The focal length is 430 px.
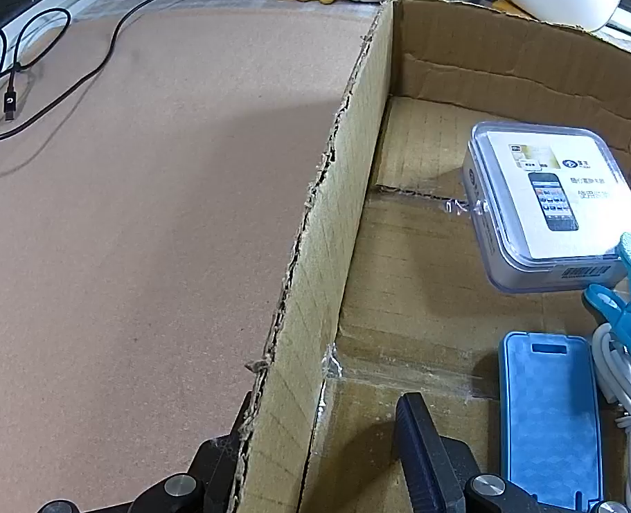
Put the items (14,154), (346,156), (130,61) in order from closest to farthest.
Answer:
(346,156) < (14,154) < (130,61)

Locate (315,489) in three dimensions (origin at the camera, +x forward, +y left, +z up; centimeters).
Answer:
(11.4, 0.1, -7.0)

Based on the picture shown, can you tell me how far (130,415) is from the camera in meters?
0.13

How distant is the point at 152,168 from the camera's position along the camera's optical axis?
205 mm

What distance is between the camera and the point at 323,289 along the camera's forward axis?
11.8cm

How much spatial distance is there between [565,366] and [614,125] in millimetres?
165

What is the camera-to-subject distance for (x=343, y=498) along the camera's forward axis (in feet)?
0.37

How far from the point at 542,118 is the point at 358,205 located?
0.14 meters

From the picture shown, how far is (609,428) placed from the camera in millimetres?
112

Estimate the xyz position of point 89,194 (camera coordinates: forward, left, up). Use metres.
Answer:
(0.198, 0.117, 0.034)

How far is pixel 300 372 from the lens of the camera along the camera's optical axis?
10.0cm

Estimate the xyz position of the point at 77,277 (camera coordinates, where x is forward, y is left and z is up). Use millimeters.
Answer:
(168, 105, -7)

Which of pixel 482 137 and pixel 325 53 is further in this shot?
pixel 325 53

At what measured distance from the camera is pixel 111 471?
0.12m

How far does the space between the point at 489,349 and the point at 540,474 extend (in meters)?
0.05

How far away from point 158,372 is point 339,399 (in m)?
0.07

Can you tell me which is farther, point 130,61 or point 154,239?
point 130,61

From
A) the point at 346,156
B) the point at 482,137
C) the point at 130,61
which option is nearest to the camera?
the point at 346,156

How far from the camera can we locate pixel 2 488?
0.11m

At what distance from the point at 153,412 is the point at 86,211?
0.11 metres

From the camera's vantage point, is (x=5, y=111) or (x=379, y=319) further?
(x=5, y=111)

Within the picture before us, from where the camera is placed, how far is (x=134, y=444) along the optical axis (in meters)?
0.13

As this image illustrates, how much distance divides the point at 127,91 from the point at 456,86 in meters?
0.21
